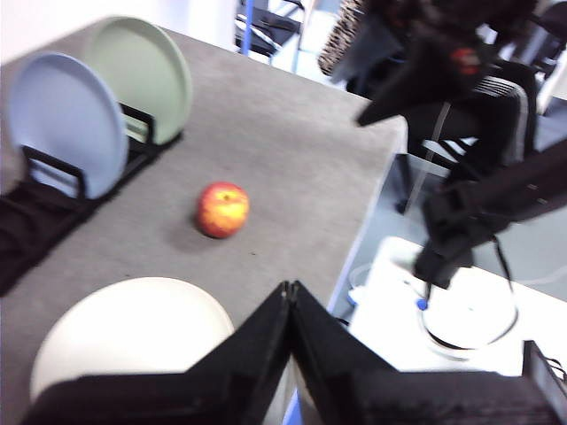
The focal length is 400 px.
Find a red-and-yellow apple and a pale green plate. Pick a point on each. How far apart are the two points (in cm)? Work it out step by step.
Red-and-yellow apple: pixel (222, 210), depth ≈ 54.5 cm
Pale green plate: pixel (143, 66), depth ≈ 65.2 cm
Gap across the image ≈ 27.4 cm
Depth gap = 65.2 - 54.5 = 10.7 cm
Straight-line distance = sqrt(gap across the image^2 + depth gap^2) = sqrt(27.4^2 + 10.7^2) = 29.4 cm
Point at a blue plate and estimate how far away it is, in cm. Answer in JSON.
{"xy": [62, 124], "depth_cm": 56.7}
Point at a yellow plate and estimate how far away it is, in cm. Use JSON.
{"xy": [128, 332], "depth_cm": 47.3}
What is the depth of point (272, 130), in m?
0.785
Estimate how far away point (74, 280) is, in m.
0.510
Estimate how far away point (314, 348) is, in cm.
8.8
